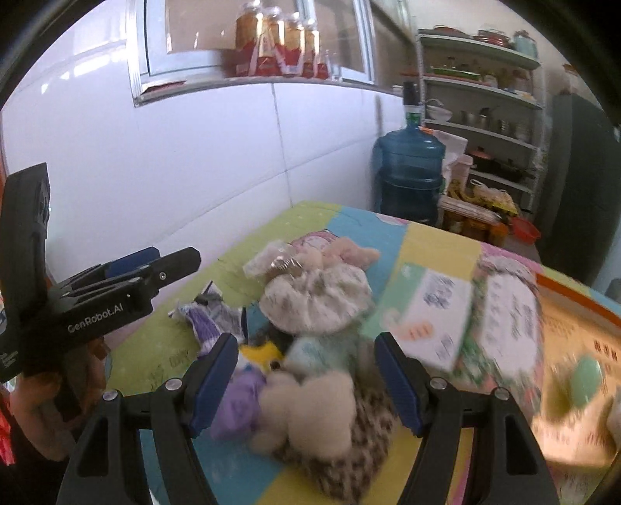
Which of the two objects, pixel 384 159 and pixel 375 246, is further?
pixel 384 159

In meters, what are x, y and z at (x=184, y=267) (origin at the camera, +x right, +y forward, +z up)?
(-0.086, 0.151, 0.003)

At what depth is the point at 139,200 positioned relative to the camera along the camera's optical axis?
240 millimetres

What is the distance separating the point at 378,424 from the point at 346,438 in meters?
0.030

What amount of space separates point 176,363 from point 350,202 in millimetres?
684

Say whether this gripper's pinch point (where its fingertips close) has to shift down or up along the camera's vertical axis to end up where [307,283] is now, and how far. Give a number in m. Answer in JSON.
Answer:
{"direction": "up", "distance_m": 0.025}

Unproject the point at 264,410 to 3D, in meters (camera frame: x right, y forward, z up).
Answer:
(-0.025, 0.121, -0.081)

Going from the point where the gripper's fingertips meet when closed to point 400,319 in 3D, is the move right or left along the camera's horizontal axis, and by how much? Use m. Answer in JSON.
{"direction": "right", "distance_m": 0.061}

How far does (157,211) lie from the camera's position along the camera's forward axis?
0.270m

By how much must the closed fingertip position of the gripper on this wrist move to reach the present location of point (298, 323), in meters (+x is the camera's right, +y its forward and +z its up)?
(-0.008, 0.053, -0.005)

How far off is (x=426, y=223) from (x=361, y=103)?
54.4 cm

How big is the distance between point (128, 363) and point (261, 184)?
14.46 inches

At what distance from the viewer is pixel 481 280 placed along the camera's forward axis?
7.02 inches

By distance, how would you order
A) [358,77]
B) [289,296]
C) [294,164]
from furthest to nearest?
[358,77]
[294,164]
[289,296]

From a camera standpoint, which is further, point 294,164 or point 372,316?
point 294,164

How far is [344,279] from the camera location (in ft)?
0.658

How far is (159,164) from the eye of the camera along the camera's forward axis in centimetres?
24.7

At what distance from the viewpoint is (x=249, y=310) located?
0.264 metres

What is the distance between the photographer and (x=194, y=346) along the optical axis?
0.229 metres

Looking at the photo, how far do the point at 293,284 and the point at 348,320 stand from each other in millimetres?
68

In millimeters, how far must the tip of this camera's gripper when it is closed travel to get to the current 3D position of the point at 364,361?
57

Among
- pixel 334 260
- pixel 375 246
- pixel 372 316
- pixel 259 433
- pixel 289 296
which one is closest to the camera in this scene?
pixel 259 433

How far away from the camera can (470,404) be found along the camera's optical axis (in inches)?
2.39

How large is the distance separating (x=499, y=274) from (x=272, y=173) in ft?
1.337

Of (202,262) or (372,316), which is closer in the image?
(372,316)

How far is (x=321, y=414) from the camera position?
4.57 inches

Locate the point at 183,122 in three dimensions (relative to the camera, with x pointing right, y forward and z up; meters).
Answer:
(-0.173, 0.249, 0.206)
